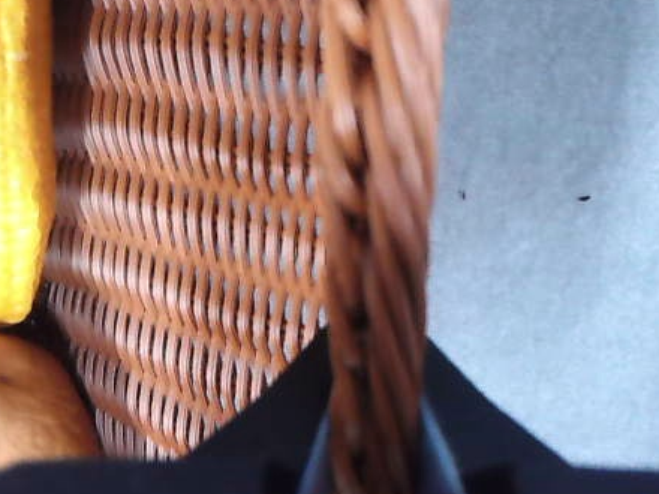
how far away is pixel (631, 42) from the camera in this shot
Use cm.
About 27.7 cm.
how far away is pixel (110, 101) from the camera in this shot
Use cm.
About 19.5 cm.
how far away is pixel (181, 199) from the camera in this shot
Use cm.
About 18.7 cm.
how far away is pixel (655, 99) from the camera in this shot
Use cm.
About 28.1 cm.
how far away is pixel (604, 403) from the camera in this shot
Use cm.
About 31.8 cm.
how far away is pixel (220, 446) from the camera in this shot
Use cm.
About 8.5 cm.
